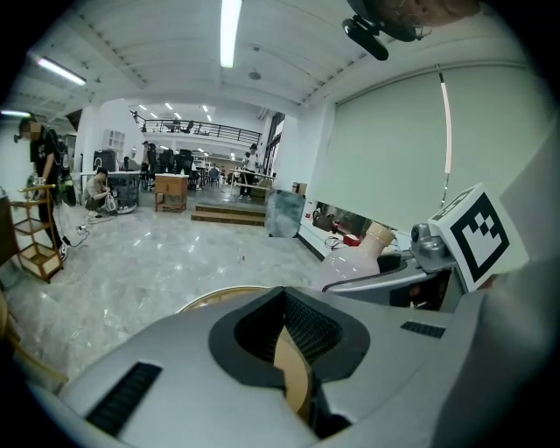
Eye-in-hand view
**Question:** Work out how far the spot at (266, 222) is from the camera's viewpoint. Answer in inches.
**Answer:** approx. 97.7 inches

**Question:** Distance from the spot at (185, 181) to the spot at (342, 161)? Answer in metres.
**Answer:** approx. 2.814 metres

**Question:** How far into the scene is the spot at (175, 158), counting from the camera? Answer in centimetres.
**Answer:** approx. 262.9 centimetres

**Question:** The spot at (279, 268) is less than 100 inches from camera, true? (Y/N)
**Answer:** Y

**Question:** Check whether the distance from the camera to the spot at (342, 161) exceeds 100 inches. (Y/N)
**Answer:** N

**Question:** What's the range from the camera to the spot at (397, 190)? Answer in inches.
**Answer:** approx. 40.3 inches

